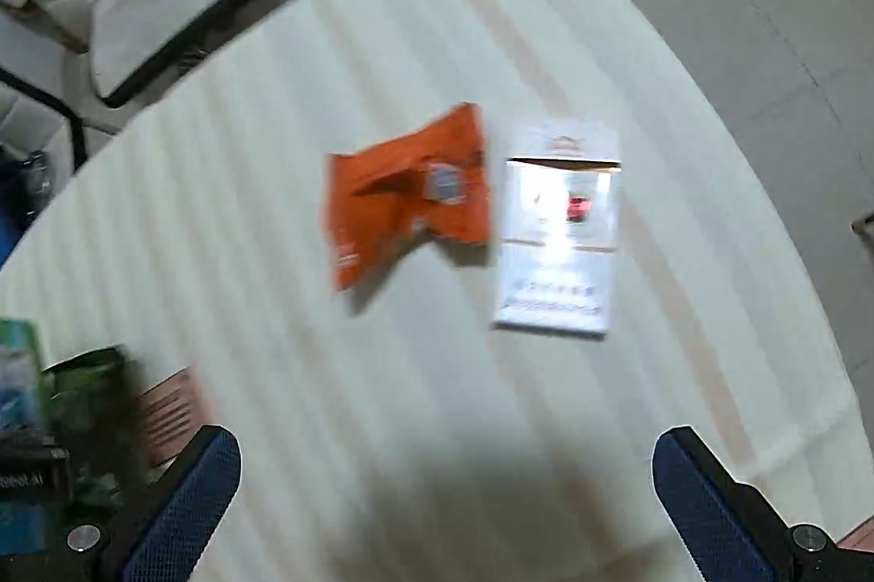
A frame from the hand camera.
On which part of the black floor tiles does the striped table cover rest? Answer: The floor is grey rather than black, and the striped cover lies on the table instead of on the floor.
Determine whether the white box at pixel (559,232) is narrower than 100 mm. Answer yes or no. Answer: yes
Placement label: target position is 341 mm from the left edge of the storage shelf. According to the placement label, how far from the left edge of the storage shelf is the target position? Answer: 341 mm
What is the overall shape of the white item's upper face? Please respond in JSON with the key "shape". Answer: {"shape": "rectangular"}
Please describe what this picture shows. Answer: The picture shows a crumpled orange packet beside a white box on a pale striped surface with a curved edge, with two dark gripper fingers at the bottom and other items at the left.
